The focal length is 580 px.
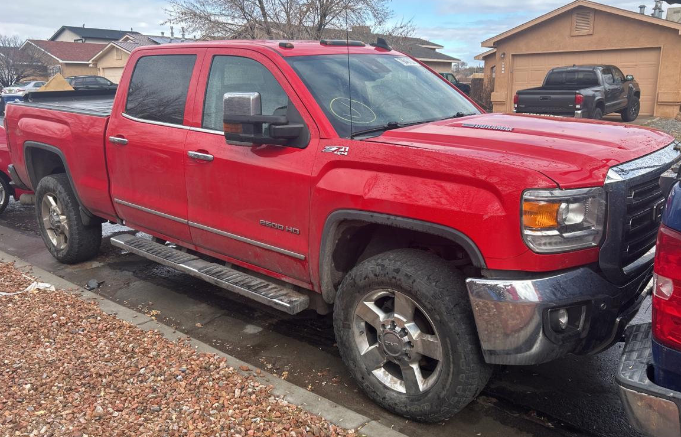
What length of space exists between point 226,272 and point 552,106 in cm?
1288

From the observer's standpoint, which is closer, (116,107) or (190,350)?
(190,350)

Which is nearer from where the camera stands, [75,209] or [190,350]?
[190,350]

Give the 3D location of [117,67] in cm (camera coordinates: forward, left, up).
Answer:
(4709, 1816, 1231)

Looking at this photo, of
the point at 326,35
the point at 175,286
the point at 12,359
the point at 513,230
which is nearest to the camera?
the point at 513,230

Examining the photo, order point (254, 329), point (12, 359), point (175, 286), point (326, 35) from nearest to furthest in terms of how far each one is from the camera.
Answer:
point (12, 359) < point (254, 329) < point (175, 286) < point (326, 35)

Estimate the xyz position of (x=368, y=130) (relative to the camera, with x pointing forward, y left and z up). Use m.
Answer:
(3.60, -0.17, 0.55)

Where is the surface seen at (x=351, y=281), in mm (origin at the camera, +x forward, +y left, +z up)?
(3298, -60, -357)

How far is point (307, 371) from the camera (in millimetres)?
3868

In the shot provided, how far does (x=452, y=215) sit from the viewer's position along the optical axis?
2820mm

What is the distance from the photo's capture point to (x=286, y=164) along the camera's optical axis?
11.8 ft

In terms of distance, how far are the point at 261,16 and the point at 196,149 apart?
1547cm

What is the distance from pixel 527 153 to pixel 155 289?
3.86 meters

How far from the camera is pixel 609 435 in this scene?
125 inches

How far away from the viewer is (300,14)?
18.0m

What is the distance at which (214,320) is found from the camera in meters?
4.73

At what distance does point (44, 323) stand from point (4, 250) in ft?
9.88

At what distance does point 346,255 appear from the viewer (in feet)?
11.8

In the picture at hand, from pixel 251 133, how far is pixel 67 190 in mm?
3157

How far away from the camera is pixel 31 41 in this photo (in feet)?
186

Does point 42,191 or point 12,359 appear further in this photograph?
point 42,191

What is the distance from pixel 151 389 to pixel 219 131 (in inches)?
69.7

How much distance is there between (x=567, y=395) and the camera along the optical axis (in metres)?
3.57
